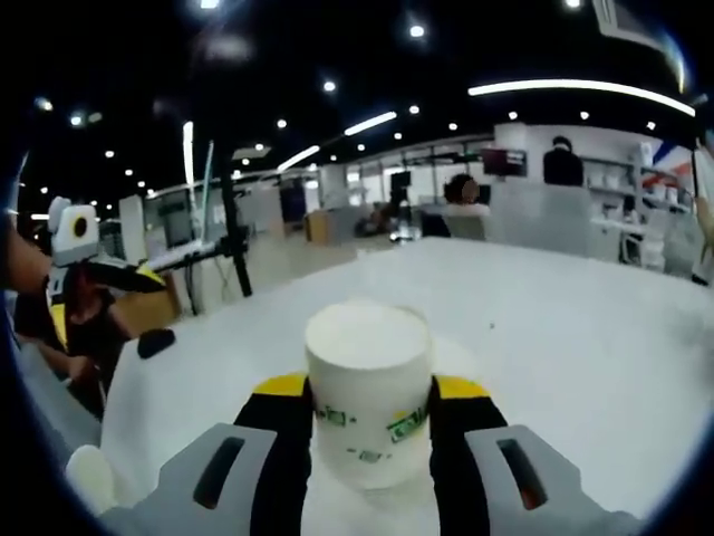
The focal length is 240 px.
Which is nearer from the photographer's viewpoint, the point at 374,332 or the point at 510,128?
the point at 374,332

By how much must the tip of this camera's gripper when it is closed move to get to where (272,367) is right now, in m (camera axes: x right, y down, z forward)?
(-0.143, 0.076, 0.159)

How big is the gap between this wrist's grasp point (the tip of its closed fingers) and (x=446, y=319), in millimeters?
270

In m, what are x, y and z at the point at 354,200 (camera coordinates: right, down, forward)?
(-0.365, -1.736, 5.579)

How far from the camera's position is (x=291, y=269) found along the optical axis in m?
3.84

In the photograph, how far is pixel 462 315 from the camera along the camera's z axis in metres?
0.38

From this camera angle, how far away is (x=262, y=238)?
5.53 metres

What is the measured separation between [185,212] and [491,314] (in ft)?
21.80

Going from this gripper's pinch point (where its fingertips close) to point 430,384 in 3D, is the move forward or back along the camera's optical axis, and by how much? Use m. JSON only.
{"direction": "back", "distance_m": 0.035}

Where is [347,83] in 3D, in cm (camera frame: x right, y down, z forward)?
(-32.1, -278.3, 266.7)

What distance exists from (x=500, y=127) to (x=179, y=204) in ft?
25.33

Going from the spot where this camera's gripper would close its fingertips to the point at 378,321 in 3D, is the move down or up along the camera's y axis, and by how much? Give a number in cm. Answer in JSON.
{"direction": "up", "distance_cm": 3.5}

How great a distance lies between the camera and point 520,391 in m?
0.20

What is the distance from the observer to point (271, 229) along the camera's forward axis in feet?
18.26

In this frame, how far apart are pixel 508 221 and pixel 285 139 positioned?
201.38 inches

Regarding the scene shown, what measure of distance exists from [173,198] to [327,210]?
4179mm

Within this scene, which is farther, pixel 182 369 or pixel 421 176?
pixel 421 176

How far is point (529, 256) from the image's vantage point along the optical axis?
0.66 meters

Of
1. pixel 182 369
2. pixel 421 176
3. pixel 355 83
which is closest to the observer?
pixel 182 369

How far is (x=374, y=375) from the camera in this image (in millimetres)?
73

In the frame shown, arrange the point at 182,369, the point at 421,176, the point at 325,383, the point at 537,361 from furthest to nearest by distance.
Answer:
1. the point at 421,176
2. the point at 182,369
3. the point at 537,361
4. the point at 325,383

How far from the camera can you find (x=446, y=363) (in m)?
0.27

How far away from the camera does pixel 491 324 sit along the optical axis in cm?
33.6

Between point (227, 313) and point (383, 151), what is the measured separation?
19.037 feet

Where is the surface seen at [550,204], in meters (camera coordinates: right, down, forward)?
(0.702, -0.259, 0.692)

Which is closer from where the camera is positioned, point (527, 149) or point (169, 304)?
point (169, 304)

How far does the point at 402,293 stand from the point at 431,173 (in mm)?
5656
